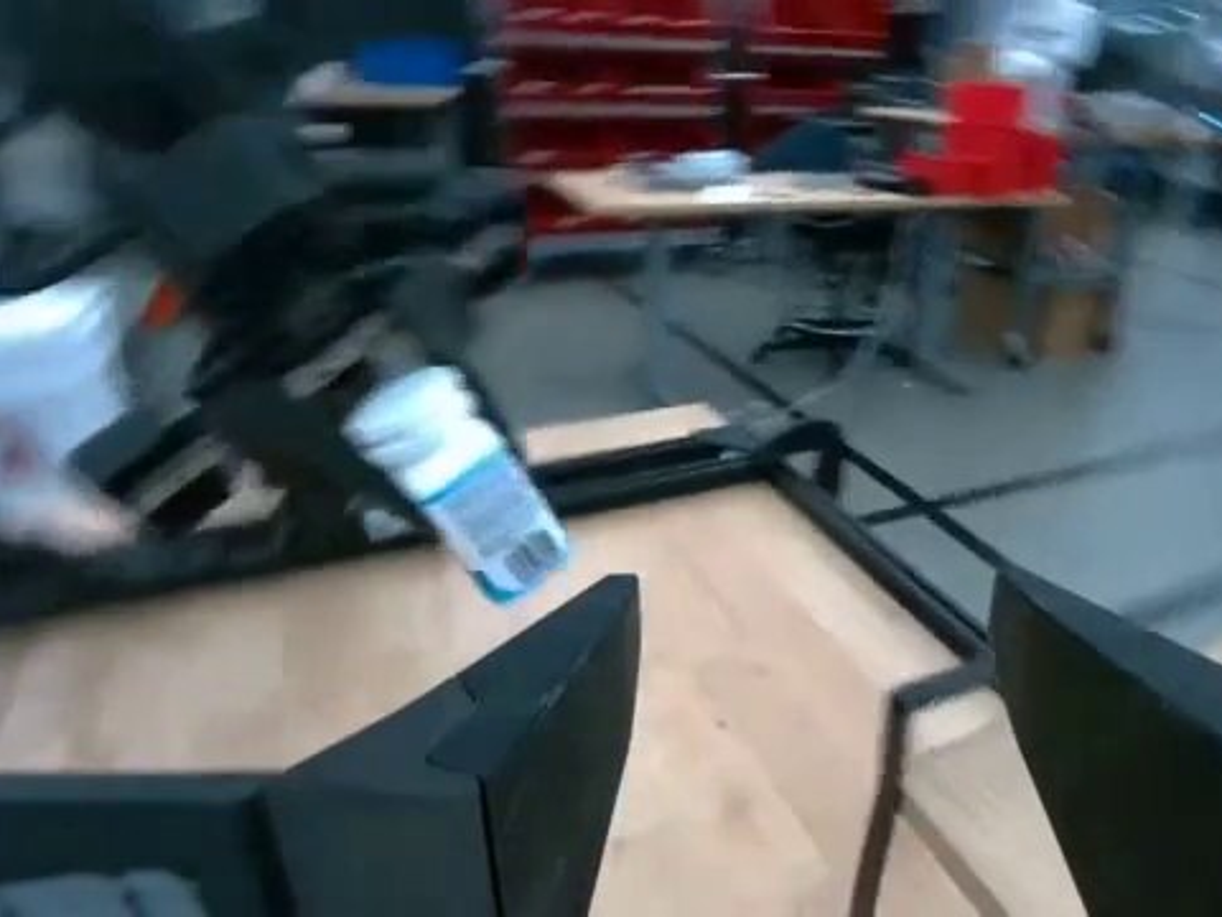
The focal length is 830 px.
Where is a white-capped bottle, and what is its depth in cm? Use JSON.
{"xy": [416, 429], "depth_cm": 27.1}
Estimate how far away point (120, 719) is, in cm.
45.9
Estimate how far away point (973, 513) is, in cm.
241.3
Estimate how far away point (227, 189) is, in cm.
25.0
